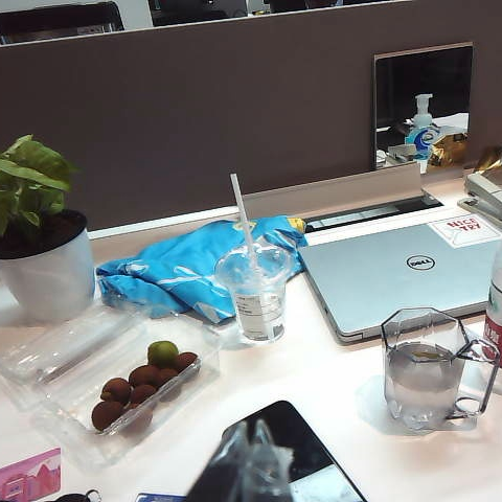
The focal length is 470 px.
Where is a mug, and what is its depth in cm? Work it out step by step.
Location: (429, 349)
Endpoints: (439, 311), (445, 428)
Apparent span = √((445 − 439)² + (428 − 311)²) = 117 px
True span ≈ 12.0 cm
Depth = focal length × true span ÷ apparent span = 470 × 12.0 ÷ 117 = 48.2 cm
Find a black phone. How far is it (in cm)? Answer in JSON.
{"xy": [318, 478], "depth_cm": 43.2}
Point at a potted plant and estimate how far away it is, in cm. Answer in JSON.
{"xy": [10, 190], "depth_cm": 58.3}
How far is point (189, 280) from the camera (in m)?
0.68
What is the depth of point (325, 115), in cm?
88.7
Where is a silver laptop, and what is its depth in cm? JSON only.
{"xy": [434, 264], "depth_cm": 69.6}
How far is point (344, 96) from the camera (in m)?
0.88
